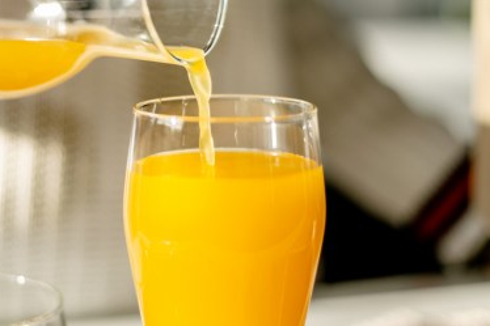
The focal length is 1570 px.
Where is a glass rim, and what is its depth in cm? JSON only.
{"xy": [219, 118], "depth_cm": 61.8}
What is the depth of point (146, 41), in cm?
61.0
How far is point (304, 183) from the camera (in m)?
0.632
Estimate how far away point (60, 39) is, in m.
0.652
